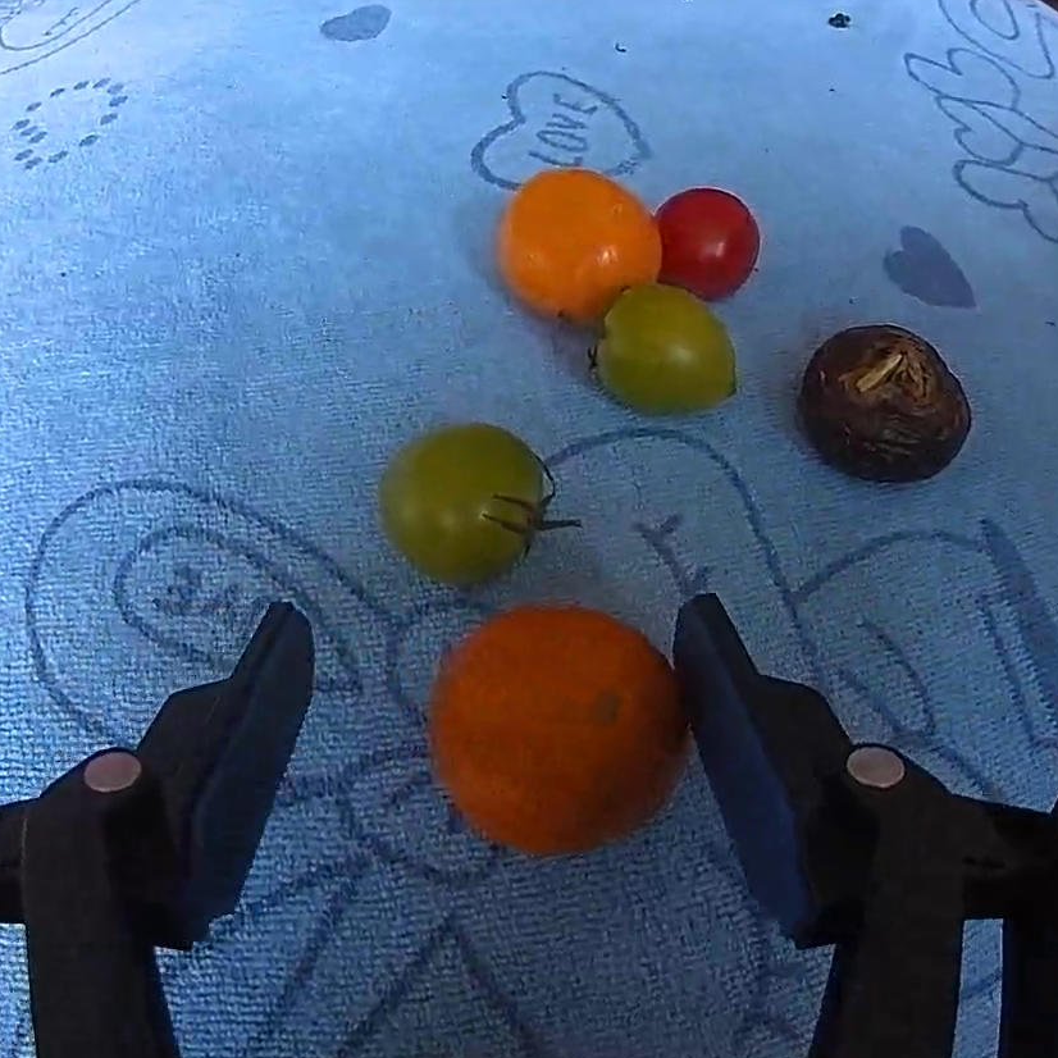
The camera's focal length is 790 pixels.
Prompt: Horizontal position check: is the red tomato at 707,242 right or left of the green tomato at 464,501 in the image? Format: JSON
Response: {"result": "right"}

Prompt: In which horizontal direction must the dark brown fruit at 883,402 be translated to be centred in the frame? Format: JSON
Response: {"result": "left"}

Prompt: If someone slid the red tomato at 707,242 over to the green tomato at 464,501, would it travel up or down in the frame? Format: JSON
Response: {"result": "down"}

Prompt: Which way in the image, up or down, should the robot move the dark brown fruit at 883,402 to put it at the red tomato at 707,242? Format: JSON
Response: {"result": "up"}

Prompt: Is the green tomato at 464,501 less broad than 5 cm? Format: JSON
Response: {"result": true}

